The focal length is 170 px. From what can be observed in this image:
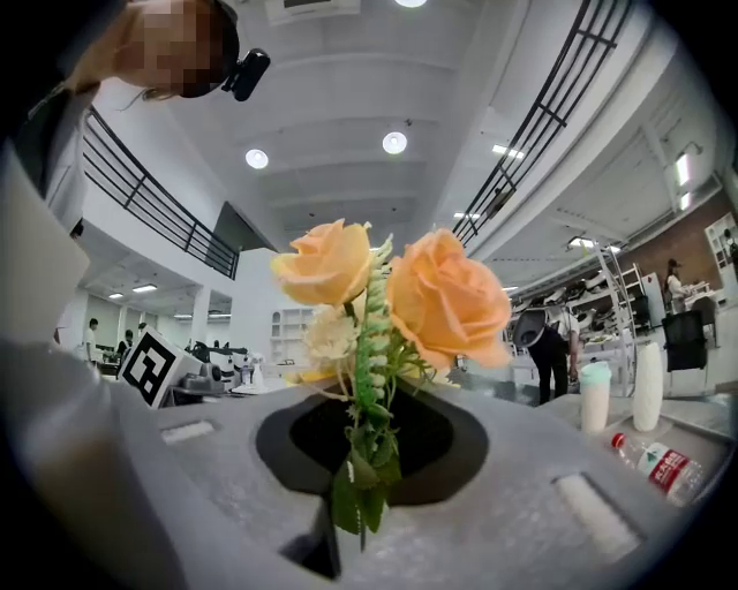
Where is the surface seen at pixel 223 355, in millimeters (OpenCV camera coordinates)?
(-2583, 1147, 2349)

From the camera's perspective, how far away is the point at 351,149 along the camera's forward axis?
416.6 cm

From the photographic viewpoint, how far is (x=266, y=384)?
4.297ft

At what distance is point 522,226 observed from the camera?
80.27 inches

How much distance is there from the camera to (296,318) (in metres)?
3.537

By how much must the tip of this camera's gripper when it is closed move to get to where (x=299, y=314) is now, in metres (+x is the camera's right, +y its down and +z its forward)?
(-1.589, 0.487, 3.464)

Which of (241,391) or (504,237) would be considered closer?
(241,391)

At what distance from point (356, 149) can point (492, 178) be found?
3.693 meters

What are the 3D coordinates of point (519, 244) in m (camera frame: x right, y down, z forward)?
(2.794, -0.844, 2.721)

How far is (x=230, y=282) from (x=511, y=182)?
249.04 inches

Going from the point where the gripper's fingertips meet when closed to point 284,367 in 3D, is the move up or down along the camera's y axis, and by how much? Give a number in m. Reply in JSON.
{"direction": "down", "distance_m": 1.428}

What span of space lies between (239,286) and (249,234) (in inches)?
101.64

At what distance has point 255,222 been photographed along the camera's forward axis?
16.015 feet

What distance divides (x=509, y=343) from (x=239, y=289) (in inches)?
237.81

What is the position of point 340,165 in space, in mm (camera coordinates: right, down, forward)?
(-1000, -3786, 4650)

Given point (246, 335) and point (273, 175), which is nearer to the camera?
point (246, 335)

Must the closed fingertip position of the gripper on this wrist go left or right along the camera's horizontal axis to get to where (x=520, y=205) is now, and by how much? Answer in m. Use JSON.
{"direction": "right", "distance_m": 2.146}

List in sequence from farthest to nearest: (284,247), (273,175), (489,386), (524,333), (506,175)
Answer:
(284,247) → (273,175) → (489,386) → (506,175) → (524,333)

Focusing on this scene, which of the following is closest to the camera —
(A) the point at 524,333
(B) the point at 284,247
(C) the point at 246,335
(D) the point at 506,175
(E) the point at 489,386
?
(A) the point at 524,333

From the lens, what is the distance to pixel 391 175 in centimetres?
521.1

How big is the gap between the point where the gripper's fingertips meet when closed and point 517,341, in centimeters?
192.3

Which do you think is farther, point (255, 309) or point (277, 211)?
point (277, 211)

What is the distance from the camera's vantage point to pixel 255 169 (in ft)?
13.233

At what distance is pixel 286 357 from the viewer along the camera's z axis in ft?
10.767

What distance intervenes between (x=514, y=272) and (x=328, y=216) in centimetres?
692.7

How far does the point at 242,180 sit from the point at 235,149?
0.978m

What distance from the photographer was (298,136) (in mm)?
3481
